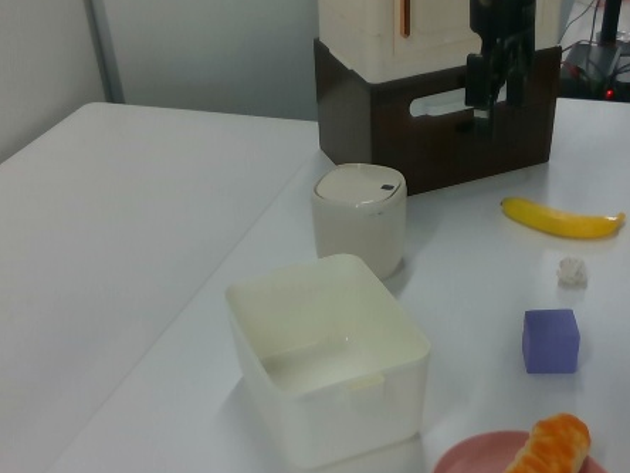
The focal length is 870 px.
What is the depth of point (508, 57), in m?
1.010
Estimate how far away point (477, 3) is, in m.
0.981
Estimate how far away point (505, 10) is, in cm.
96.8
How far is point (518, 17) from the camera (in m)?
0.974
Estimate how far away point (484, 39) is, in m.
0.996
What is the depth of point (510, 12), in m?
0.969
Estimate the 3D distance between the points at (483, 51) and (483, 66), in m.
0.033
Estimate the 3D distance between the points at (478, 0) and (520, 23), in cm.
5.3
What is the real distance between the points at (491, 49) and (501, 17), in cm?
3.7
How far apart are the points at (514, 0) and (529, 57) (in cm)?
13.4
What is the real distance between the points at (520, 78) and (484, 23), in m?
0.125
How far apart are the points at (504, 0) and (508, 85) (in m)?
0.154
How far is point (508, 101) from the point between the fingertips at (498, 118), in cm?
4.4
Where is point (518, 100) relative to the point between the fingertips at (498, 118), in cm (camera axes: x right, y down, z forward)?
2.9, -2.8, 1.8
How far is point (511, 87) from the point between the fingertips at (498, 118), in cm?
4.9
